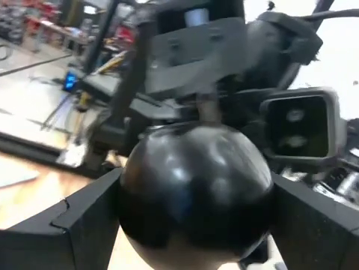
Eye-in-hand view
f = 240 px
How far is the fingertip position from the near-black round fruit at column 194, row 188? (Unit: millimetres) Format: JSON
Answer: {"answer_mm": 35}
